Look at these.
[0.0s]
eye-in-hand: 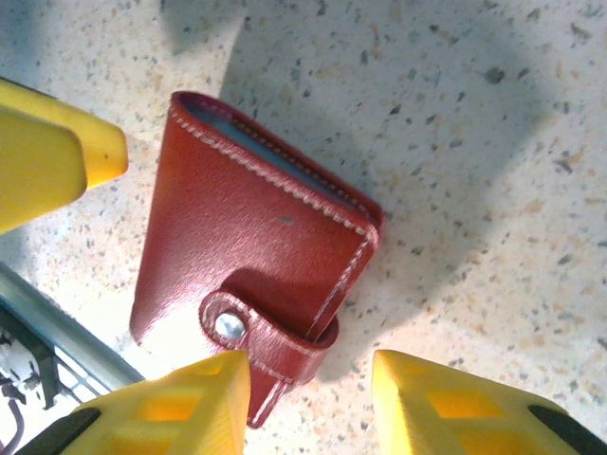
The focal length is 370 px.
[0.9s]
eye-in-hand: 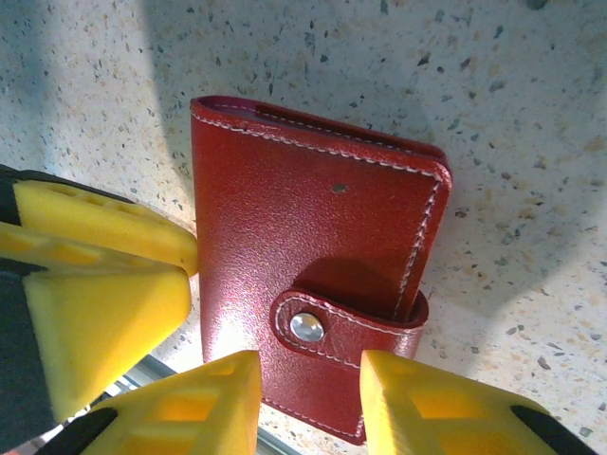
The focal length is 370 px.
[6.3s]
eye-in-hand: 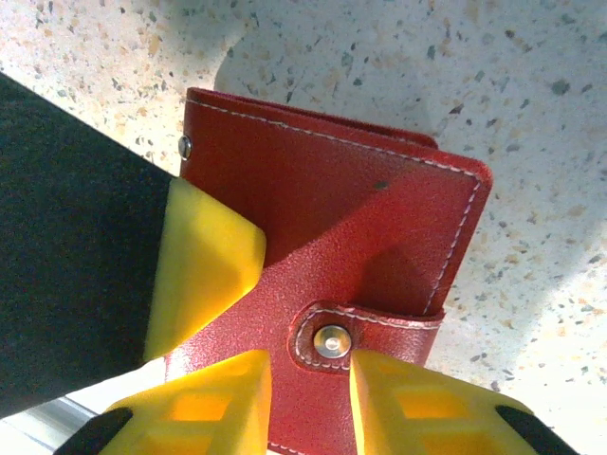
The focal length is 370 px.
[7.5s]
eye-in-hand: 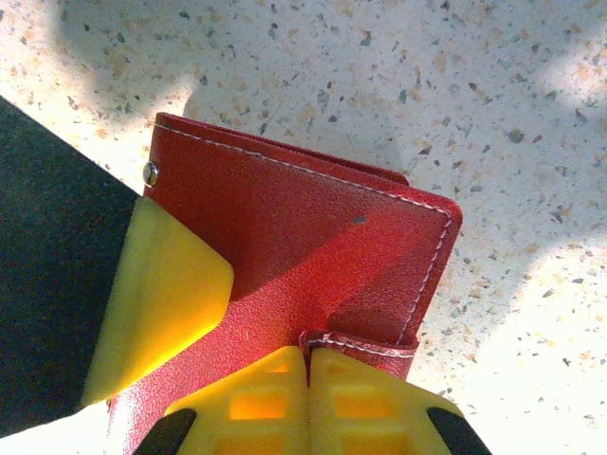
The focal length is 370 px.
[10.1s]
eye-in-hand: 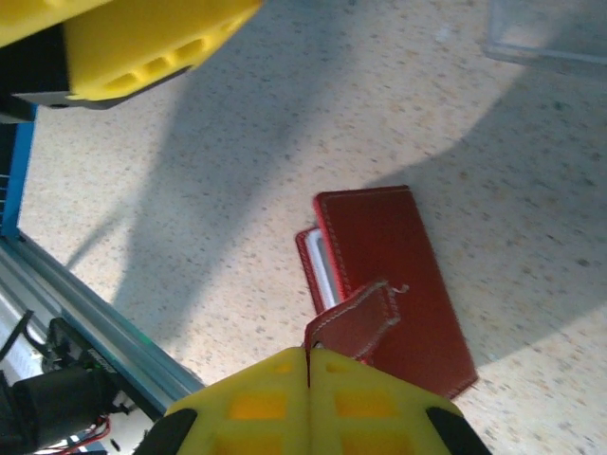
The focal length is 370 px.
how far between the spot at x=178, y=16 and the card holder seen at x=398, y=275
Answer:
135 mm.
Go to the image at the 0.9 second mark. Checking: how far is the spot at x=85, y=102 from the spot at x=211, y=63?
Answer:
77 mm.
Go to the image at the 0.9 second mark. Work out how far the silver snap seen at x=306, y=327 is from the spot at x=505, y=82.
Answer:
76 mm.
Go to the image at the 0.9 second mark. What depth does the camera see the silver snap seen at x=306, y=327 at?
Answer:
103 mm.
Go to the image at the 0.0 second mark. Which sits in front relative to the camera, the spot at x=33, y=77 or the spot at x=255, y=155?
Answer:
The spot at x=255, y=155.
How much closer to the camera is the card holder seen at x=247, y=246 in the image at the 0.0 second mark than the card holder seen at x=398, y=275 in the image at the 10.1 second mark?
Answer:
71 mm.
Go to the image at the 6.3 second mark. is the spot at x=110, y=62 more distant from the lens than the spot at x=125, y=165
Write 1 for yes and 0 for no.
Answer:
1
